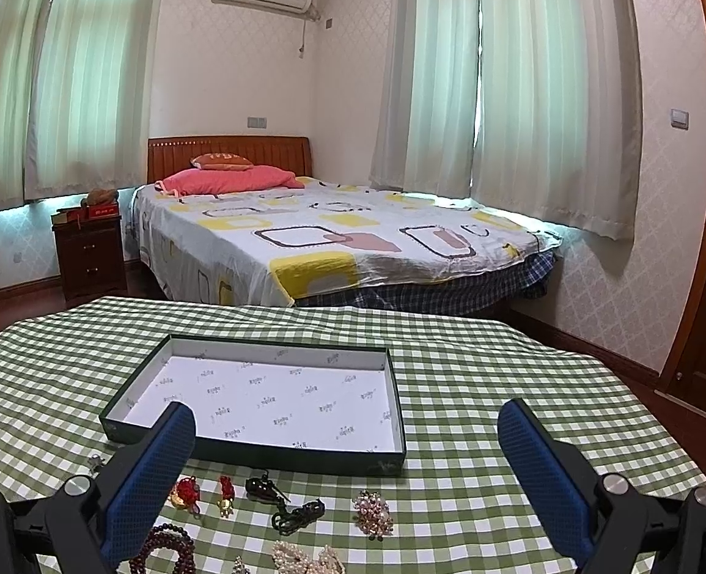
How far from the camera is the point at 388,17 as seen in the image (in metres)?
2.113

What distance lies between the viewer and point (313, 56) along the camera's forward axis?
279.1cm

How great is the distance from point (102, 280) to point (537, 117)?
2.587m

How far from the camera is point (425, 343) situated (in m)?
0.601

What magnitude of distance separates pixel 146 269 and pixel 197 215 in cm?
131.6

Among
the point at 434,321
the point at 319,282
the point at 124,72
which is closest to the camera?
the point at 434,321

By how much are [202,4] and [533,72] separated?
2364mm

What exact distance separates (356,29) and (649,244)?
2433mm

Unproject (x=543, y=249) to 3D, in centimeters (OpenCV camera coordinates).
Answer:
(83.8, -17.3, 150.2)

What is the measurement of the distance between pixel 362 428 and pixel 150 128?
2653 millimetres

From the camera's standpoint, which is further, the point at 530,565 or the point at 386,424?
the point at 386,424

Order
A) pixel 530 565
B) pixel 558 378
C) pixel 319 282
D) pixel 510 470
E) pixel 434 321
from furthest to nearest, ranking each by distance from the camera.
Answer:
pixel 319 282 → pixel 434 321 → pixel 558 378 → pixel 510 470 → pixel 530 565

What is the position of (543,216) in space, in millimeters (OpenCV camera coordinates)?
(879, -330, 1554)

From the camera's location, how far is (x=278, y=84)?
2.732m

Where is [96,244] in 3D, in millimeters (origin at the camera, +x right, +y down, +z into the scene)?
(-1551, -277, 1882)

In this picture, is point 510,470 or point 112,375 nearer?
point 510,470

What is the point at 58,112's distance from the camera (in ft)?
5.398

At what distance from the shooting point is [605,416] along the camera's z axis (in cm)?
42.4

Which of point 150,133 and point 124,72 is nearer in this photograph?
point 124,72

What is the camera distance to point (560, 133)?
55.75 inches

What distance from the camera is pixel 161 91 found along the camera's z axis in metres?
2.170

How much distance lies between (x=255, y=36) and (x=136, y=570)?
323.8 cm

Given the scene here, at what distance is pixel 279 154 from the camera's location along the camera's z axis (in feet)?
9.463
